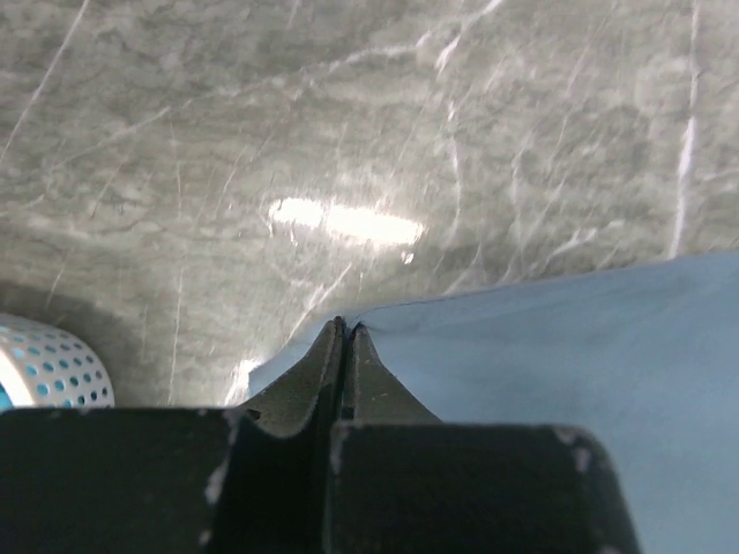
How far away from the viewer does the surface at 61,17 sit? 28.7 cm.
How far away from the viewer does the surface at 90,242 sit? 29.4 cm.
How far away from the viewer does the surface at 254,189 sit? 27.8 cm.
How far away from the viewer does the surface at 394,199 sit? 26.7 cm.
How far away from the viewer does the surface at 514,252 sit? 26.0 cm.
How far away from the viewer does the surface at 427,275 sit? 26.8 cm.
